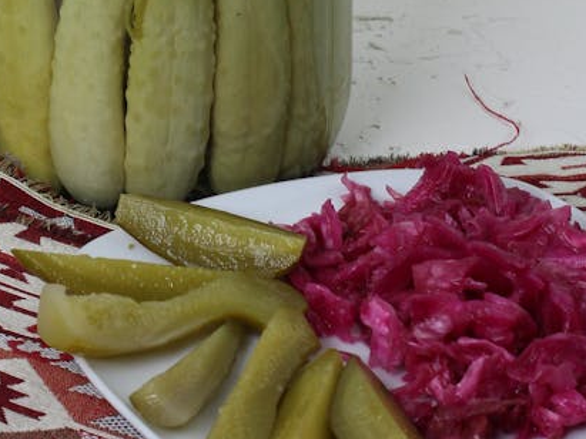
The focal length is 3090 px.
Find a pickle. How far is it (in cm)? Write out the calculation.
Location: (160, 317)
Edges: (42, 329), (301, 298)
Span in pixels = √((301 − 42)² + (329 − 298)²) = 261 px
Physical span ≈ 9.3 cm
Distance = focal length × physical span ÷ span in pixels = 3090 × 9.3 ÷ 261 = 110.1 cm
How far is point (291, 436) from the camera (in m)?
1.032
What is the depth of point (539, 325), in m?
1.081
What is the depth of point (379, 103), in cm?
133.6
